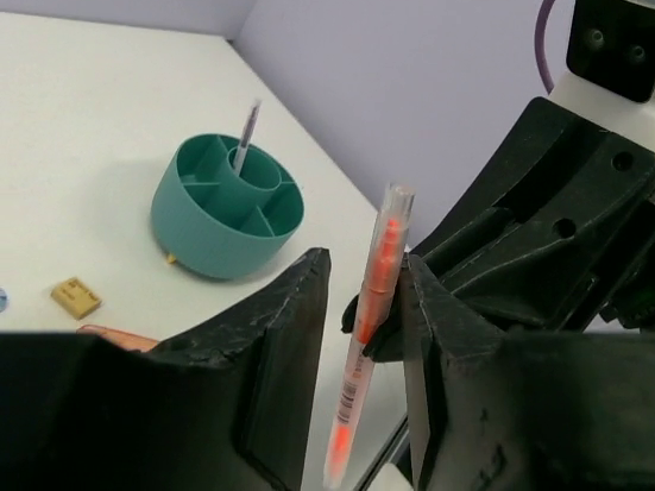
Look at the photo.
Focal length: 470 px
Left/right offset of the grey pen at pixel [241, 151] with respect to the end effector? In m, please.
Left: 0.139 meters.
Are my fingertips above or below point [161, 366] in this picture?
Above.
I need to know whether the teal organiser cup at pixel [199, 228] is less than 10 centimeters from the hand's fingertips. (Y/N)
N.
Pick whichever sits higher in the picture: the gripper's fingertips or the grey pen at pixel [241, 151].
The grey pen at pixel [241, 151].
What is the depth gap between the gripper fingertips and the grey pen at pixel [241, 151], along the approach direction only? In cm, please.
Approx. 26.9 centimeters.
